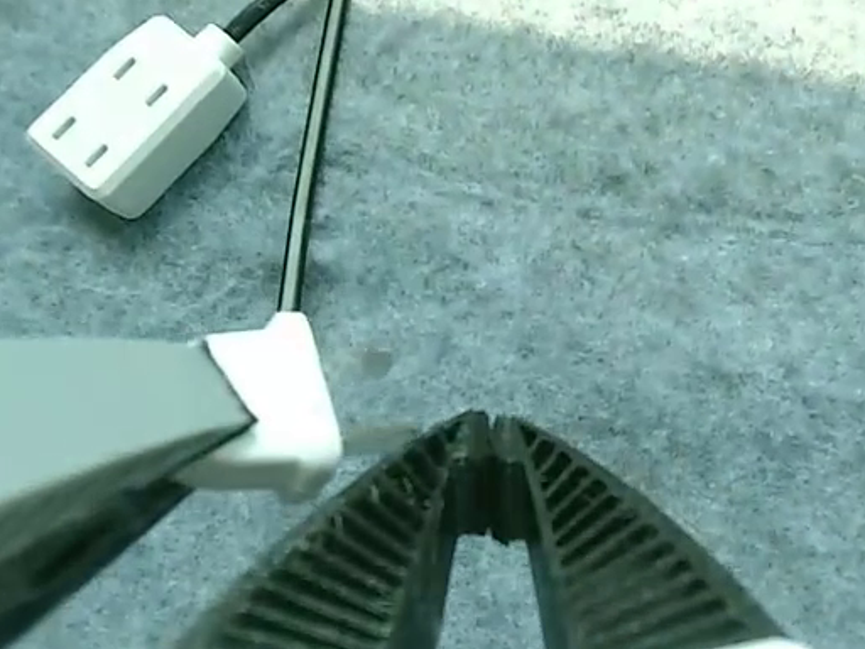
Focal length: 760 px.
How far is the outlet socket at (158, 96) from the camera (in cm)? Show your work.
True size ≈ 5.6 cm
Endpoints: (73, 182), (222, 33)
Size in pixels = √((222 − 73)² + (182 − 33)²) = 211 px
Depth = focal length × true size / size in pixels = 760 × 5.6 / 211 = 20.2 cm
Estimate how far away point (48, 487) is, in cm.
6.8
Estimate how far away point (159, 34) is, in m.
0.204
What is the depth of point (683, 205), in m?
0.210
